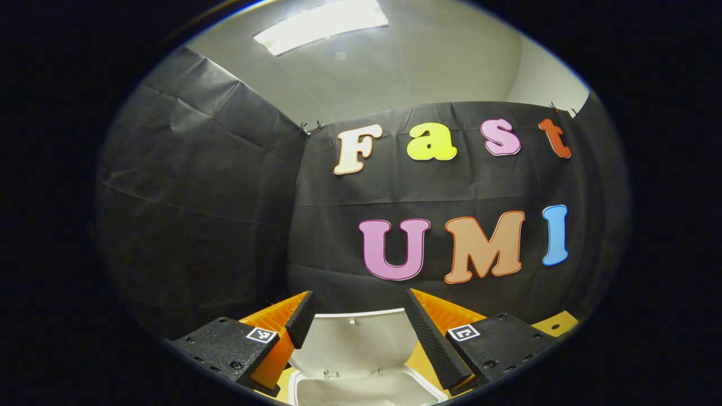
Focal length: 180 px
Along the viewing direction, how far away is the point at (491, 110)? -> 595 millimetres.
Camera-to-point at (440, 212) range? -> 621 millimetres.
Relative to the camera, is the point at (502, 145) nearer than the point at (280, 247)? Answer yes or no. -> Yes.
